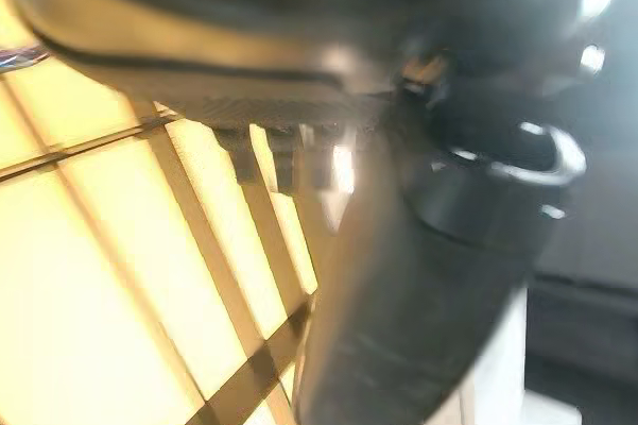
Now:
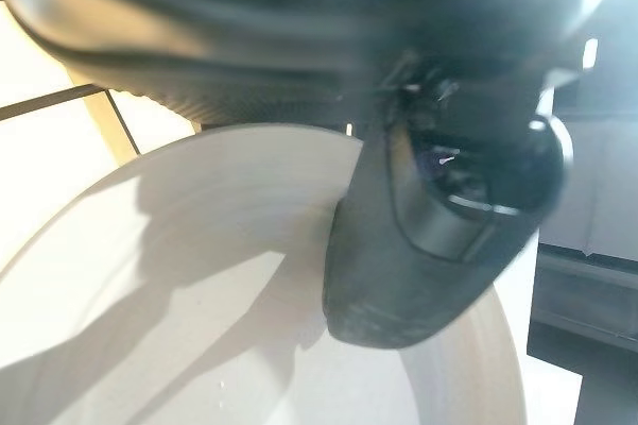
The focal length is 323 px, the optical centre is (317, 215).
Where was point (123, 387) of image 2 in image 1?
out of view
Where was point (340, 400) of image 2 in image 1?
out of view
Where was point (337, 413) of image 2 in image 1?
out of view
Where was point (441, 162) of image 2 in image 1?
moved
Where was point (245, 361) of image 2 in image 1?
out of view
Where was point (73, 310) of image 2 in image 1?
out of view
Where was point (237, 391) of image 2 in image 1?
out of view
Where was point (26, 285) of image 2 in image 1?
out of view
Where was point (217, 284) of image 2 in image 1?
out of view
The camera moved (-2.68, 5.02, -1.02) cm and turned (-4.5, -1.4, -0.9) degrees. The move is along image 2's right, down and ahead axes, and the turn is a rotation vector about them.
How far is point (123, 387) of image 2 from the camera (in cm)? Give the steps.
Same point in image 1: out of view, so can't triangulate
Estimated depth ≈ 9.3 cm
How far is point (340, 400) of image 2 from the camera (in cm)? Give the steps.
Same point in image 1: out of view, so can't triangulate
Estimated depth ≈ 10.8 cm
